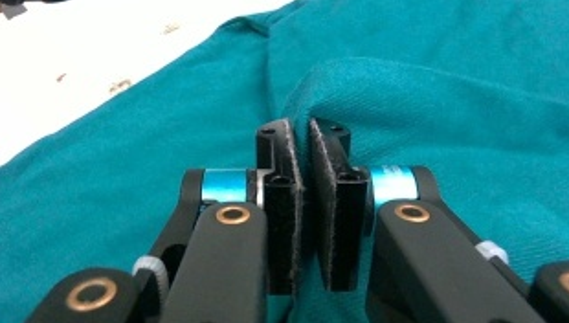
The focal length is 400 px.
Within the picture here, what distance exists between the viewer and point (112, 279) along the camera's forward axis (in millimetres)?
61

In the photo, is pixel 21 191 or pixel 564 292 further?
pixel 21 191

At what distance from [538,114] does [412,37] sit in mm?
75

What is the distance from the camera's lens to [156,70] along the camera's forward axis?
244 mm

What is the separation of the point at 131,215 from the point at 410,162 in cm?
11.7

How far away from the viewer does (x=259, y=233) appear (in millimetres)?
71

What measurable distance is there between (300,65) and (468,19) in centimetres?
9.6

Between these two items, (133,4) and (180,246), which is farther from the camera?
(133,4)

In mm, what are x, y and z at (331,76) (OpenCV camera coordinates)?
(18, -32, 153)

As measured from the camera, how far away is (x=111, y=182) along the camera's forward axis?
184 millimetres

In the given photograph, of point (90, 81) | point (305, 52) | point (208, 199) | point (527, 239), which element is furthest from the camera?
point (90, 81)

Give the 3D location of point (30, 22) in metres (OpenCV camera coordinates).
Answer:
(-0.211, -0.115, 0.325)

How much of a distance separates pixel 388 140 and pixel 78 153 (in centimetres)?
15.5

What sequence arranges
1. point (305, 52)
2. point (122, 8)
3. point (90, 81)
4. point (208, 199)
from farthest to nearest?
point (122, 8) → point (90, 81) → point (305, 52) → point (208, 199)

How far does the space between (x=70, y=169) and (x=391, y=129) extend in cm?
15.6

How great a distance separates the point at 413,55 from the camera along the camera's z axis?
20.4 centimetres

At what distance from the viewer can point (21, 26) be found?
0.322 meters

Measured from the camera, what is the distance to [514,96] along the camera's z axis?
0.556 feet

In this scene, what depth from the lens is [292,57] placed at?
21.0 centimetres

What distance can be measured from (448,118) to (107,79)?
0.198 m

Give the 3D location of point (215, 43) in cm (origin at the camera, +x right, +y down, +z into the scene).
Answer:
(-4.2, -7.2, 24.5)

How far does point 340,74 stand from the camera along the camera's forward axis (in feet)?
0.502

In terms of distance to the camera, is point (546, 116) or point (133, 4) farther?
point (133, 4)
